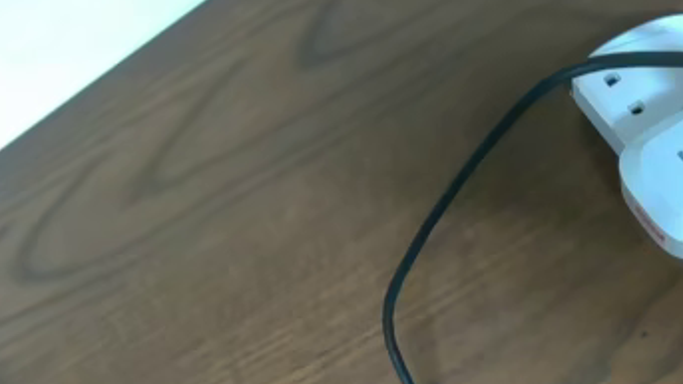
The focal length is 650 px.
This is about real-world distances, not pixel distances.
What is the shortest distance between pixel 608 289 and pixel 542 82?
113 millimetres

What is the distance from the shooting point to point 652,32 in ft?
0.966

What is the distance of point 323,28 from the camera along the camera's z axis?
1.333 ft

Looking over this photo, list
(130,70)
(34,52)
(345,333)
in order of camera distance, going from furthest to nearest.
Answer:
(130,70), (34,52), (345,333)

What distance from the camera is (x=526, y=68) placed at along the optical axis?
34.3 centimetres

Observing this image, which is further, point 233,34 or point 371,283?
point 233,34

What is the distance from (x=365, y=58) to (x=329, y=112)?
39 millimetres

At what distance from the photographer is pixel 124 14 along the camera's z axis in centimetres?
43.9

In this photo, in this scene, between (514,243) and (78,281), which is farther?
(78,281)

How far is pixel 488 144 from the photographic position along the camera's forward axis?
33.5 centimetres

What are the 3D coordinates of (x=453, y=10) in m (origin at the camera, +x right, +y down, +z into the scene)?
(0.064, -0.103, 0.374)

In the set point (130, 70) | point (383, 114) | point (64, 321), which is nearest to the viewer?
point (383, 114)

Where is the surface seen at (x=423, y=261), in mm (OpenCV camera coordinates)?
(42, 36, 327)

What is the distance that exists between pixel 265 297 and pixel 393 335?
78 millimetres

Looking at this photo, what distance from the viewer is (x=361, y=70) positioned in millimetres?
384

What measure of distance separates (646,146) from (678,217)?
0.030 meters

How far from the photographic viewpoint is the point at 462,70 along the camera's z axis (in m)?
0.358

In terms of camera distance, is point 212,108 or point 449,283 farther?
point 212,108

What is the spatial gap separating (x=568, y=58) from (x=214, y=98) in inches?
8.52

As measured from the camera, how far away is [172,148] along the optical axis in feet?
1.376

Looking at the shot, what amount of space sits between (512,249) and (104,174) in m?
0.274

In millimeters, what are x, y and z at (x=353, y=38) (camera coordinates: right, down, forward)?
(8, -92, 394)

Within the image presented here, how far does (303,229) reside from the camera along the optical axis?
1.183ft
